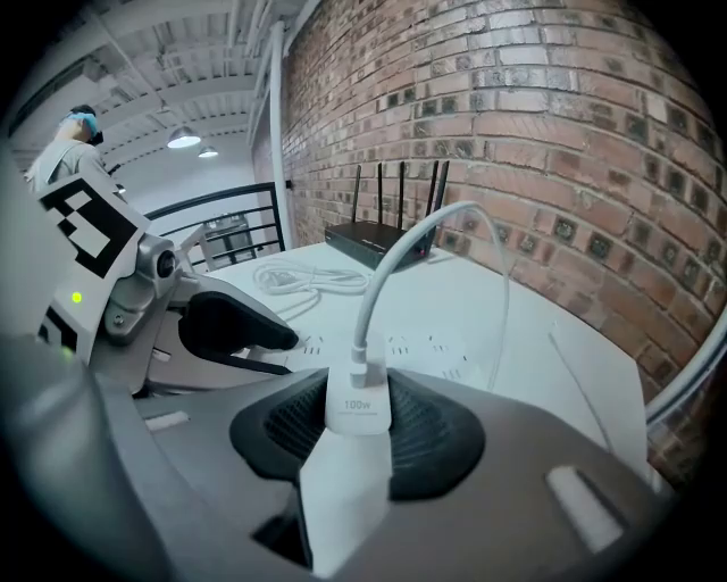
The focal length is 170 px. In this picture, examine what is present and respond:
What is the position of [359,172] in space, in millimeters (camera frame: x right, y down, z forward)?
(-9, -338, 448)

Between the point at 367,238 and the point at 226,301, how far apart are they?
317 mm

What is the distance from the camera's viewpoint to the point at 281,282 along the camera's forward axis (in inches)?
10.67

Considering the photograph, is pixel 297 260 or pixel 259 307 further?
pixel 297 260

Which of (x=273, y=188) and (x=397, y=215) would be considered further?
(x=273, y=188)

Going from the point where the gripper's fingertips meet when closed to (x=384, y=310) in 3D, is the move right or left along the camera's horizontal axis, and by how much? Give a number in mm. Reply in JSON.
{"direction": "right", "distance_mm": 39}

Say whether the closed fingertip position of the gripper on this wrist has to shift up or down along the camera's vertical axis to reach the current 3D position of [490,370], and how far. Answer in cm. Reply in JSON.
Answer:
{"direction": "down", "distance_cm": 4.1}

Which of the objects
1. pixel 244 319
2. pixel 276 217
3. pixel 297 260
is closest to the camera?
pixel 244 319

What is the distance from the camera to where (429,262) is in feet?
1.260

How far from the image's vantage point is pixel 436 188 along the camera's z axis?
1.328 feet

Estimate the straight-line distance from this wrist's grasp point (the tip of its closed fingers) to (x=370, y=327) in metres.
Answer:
0.113

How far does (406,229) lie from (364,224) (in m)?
0.152

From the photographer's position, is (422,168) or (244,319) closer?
(244,319)

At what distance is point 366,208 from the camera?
67.4 centimetres

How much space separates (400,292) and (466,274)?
175 millimetres

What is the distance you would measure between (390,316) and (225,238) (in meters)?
1.770

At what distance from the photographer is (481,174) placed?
301 millimetres

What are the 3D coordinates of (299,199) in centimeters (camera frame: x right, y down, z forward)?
(-53.9, -75.1, 132.3)

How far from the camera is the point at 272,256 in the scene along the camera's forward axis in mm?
406

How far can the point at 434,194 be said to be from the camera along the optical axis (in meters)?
0.417

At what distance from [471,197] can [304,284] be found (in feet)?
1.372

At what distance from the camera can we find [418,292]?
283 mm

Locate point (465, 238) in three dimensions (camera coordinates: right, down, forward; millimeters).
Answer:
(262, -126, 391)

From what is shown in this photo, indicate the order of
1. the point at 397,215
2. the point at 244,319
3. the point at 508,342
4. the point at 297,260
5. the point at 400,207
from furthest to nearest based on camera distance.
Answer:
the point at 397,215, the point at 400,207, the point at 297,260, the point at 508,342, the point at 244,319

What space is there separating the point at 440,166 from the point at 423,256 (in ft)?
0.832

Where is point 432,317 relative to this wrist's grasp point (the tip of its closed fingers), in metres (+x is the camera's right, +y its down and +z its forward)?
(0.107, -0.010, 0.126)

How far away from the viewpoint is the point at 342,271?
1.038ft
